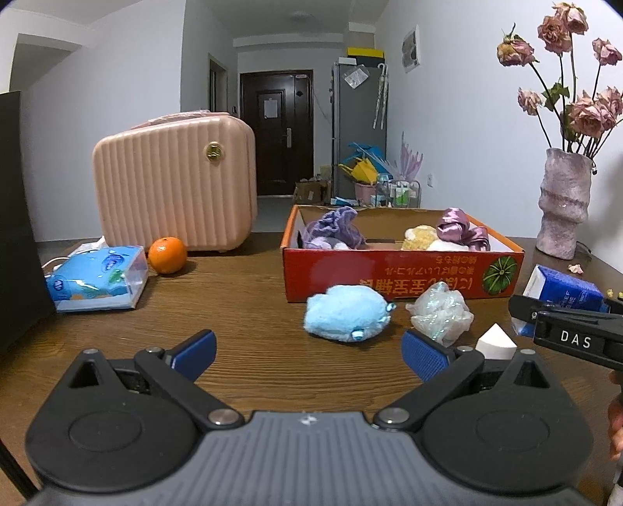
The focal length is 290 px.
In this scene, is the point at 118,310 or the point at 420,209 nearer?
the point at 118,310

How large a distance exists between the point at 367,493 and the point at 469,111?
1595 millimetres

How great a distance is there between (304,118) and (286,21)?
1.664m

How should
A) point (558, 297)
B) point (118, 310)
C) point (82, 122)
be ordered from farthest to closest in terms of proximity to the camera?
point (82, 122) → point (118, 310) → point (558, 297)

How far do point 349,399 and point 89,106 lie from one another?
3455 millimetres

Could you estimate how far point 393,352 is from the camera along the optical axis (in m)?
0.266

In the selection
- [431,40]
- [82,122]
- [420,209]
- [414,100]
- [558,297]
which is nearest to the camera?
[558,297]

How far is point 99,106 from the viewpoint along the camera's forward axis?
2.087m

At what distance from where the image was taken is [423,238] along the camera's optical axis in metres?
0.416

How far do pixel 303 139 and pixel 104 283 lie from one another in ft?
14.994

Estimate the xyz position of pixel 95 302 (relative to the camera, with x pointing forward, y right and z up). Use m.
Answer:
(0.302, -0.279, -0.054)

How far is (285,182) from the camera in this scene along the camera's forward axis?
4705 millimetres

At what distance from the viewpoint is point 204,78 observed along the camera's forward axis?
8.811ft

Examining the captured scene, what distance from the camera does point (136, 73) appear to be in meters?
2.004

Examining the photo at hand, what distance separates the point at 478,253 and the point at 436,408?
1.025ft

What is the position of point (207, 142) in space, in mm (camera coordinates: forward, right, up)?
(409, -160, 185)

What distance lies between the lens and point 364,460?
45 mm

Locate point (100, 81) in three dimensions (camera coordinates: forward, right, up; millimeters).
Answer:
(1977, -2161, 1852)

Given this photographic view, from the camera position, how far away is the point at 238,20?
2.789 metres

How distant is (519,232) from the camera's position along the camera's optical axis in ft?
2.956

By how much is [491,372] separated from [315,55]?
16.291 ft

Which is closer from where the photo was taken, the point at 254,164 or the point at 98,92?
the point at 254,164
